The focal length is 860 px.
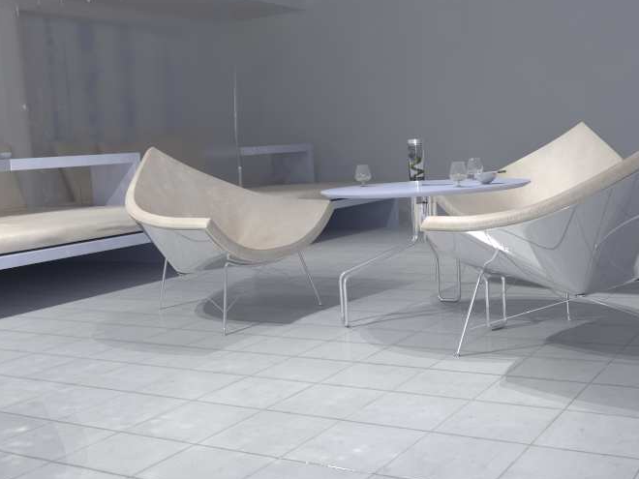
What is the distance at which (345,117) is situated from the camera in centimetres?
794

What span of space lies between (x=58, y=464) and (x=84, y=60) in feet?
14.8

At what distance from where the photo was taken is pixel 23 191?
6495 millimetres

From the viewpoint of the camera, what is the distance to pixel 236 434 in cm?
218

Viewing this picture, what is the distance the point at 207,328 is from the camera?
352cm

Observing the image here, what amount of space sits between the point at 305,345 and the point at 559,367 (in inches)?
36.2

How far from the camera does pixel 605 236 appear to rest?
98.7 inches

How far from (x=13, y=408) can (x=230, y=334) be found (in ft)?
3.34

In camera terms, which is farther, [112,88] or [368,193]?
[112,88]

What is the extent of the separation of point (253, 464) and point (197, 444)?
0.70 ft

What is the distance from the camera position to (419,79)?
24.6 feet

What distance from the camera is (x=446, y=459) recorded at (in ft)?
6.32

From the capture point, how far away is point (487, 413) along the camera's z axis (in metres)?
2.22

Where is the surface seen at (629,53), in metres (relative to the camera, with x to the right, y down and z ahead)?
(2.39, -1.43, 6.57)

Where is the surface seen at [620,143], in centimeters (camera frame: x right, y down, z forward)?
(235, -75, 669)

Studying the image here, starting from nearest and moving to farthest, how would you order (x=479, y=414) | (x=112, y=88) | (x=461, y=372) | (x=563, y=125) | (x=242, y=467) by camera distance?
(x=242, y=467) → (x=479, y=414) → (x=461, y=372) → (x=112, y=88) → (x=563, y=125)

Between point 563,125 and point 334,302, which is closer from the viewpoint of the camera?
point 334,302

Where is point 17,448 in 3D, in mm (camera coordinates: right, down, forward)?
(-760, 526, 2177)

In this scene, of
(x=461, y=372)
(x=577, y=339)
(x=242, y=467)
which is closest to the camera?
(x=242, y=467)

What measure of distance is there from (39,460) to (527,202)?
2940mm

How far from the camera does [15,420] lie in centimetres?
242

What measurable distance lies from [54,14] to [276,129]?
8.89ft

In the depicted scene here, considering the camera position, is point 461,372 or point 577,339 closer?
point 461,372
